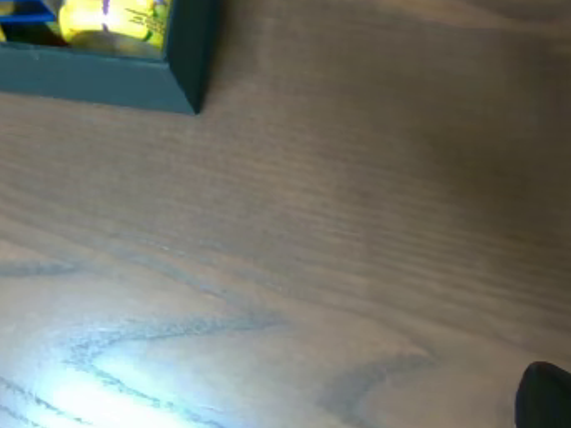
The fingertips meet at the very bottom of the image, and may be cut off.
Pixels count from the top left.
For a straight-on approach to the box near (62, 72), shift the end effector 90 mm left and 23 mm up.
